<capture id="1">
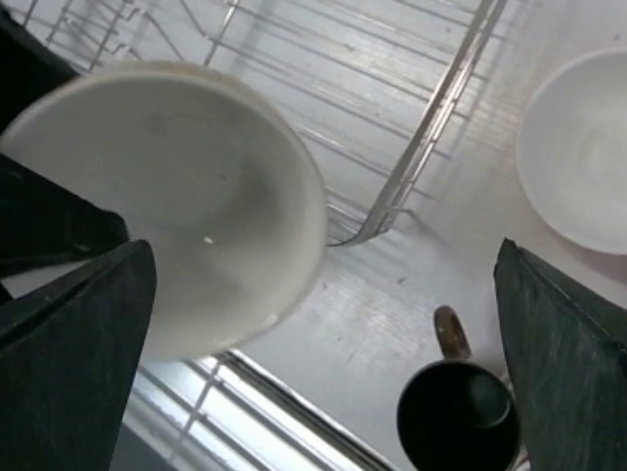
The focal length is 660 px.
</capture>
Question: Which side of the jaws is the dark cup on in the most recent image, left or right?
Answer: right

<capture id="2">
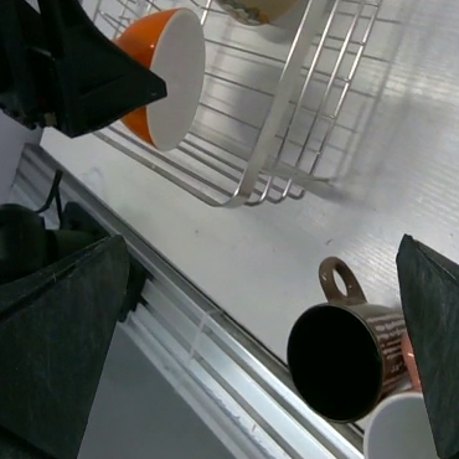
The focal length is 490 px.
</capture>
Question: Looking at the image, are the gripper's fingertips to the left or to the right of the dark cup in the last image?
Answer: left

